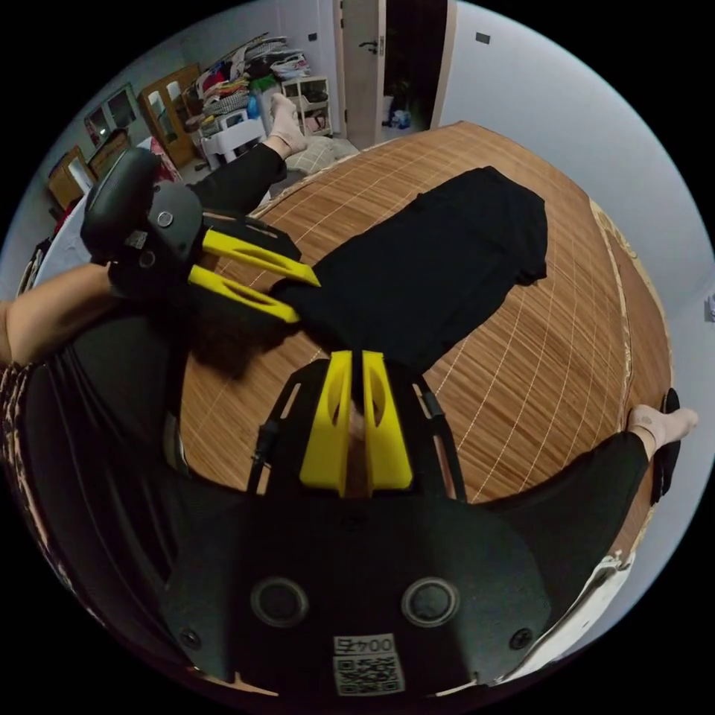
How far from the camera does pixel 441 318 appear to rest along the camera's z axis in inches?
8.58

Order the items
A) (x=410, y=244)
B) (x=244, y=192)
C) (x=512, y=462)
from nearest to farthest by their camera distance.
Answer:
(x=512, y=462)
(x=410, y=244)
(x=244, y=192)

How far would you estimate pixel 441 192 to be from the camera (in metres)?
0.28

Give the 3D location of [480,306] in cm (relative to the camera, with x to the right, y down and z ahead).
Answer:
(15.1, -7.2, 22.7)

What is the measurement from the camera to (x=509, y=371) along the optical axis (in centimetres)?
21.6

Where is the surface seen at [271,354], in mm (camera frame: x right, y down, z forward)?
(-99, -11, 221)

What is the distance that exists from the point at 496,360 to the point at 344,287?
0.20 m

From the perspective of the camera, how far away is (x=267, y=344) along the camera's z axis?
0.22m

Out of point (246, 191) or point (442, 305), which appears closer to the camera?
point (442, 305)

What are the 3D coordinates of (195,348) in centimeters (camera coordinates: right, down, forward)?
(-21.7, -2.0, 22.5)

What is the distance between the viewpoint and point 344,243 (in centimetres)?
24.9

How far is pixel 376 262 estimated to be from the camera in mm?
237

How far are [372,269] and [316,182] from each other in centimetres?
25.6

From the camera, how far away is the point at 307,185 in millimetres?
296

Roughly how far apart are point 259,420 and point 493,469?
269 millimetres

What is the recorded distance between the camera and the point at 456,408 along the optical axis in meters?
0.21

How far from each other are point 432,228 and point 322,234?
0.16m

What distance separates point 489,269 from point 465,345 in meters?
0.12

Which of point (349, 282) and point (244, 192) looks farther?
point (244, 192)

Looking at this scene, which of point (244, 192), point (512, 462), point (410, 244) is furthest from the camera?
point (244, 192)

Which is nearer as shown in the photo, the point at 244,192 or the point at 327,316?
the point at 327,316

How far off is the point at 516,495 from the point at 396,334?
250 millimetres

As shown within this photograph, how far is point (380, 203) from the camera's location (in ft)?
0.93
